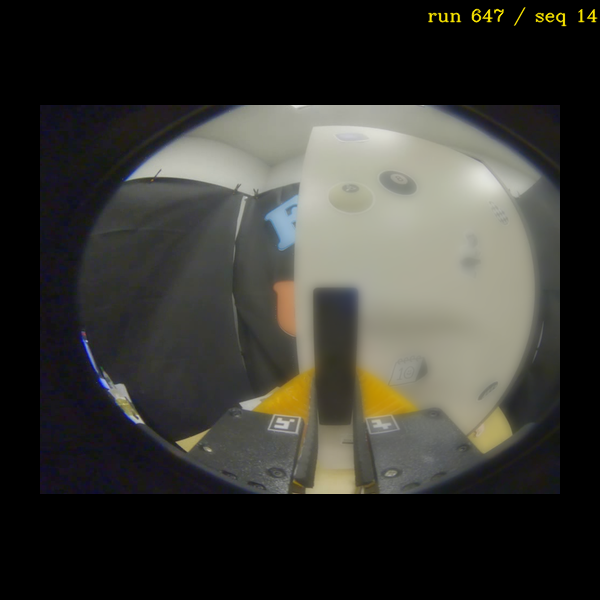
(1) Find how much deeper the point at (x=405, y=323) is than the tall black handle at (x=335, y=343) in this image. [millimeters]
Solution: 29 mm
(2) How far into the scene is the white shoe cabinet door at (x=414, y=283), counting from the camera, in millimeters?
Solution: 151 mm
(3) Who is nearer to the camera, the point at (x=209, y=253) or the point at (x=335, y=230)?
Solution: the point at (x=335, y=230)
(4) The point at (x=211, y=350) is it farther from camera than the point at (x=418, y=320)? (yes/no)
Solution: yes
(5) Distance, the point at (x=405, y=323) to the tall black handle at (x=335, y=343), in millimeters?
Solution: 84 mm
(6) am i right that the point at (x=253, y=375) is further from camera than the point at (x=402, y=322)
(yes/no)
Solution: yes
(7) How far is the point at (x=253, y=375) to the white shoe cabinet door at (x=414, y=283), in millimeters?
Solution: 1350 mm
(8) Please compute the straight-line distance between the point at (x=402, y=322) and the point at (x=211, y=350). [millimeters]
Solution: 1159 mm
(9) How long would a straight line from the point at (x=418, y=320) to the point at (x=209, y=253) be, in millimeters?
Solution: 1199 mm
